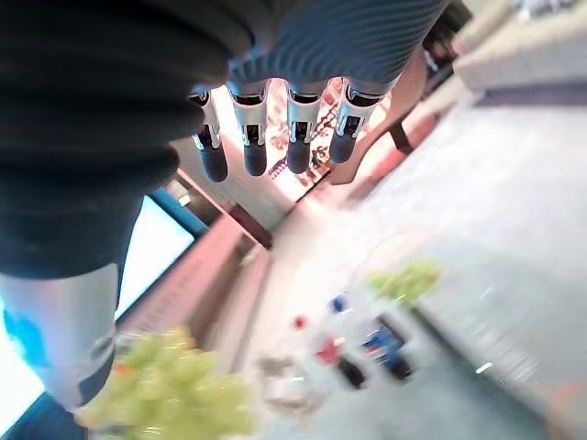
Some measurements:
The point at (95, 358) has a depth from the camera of 7.9 centimeters.
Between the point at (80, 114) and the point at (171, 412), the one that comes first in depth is the point at (80, 114).
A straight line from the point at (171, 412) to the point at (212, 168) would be 17.0 centimeters long.
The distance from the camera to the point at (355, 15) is 7.1 centimeters.
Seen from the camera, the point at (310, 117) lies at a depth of 15.3 centimeters.
